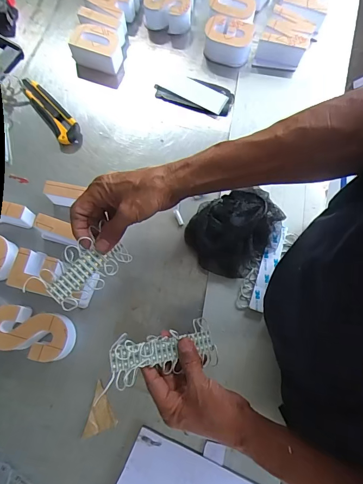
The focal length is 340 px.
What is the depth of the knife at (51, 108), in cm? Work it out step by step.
Edge pixels: (27, 78), (76, 144)
Real span parallel to the image plane ≈ 14.3 cm
Span in the image = √((76 - 27)² + (144 - 78)²) = 82 px
Distance from the camera = focal length · real span / span in the image = 340 · 14.3 / 82 = 59.3 cm
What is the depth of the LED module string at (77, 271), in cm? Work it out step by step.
Edge pixels: (23, 291), (131, 256)
Real span parallel to the image plane ≈ 14.0 cm
Span in the image = √((131 - 23)² + (291 - 256)²) = 114 px
Distance from the camera = focal length · real span / span in the image = 340 · 14.0 / 114 = 41.8 cm
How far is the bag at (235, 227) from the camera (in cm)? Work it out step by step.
Edge pixels: (266, 191), (201, 267)
Real span parallel to the image plane ≈ 15.2 cm
Span in the image = √((266 - 201)² + (267 - 191)²) = 100 px
Distance from the camera = focal length · real span / span in the image = 340 · 15.2 / 100 = 51.7 cm
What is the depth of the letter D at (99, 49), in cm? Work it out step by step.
Edge pixels: (68, 41), (123, 59)
Real span parallel to the image plane ≈ 10.3 cm
Span in the image = √((123 - 68)² + (59 - 41)²) = 58 px
Distance from the camera = focal length · real span / span in the image = 340 · 10.3 / 58 = 60.4 cm
